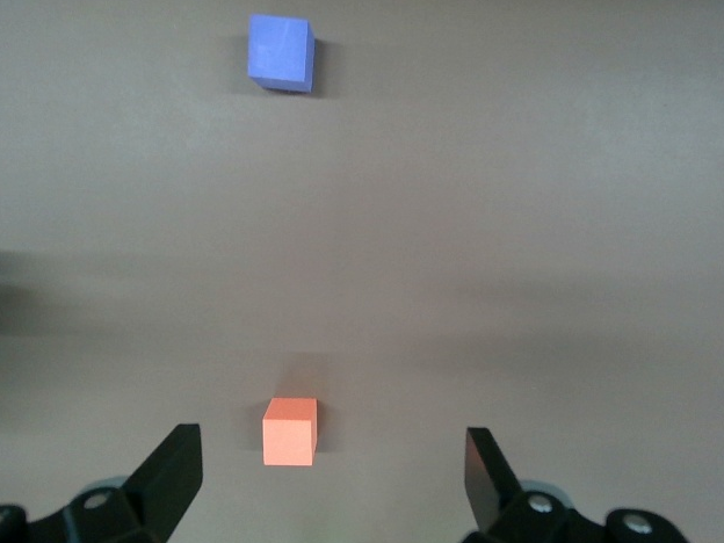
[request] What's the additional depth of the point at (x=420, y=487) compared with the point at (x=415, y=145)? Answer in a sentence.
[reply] The point at (x=420, y=487) is farther by 9.9 cm.
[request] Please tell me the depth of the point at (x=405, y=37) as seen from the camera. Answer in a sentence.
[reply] The point at (x=405, y=37) sits about 51.2 cm away.
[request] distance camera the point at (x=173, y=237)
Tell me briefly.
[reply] About 56.1 cm from the camera.
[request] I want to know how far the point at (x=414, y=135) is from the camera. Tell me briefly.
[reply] Close to 53.4 cm.
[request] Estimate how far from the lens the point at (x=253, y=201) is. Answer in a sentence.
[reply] It's roughly 55.1 cm from the lens.
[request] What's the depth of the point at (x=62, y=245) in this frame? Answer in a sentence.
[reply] I'd estimate 56.3 cm.
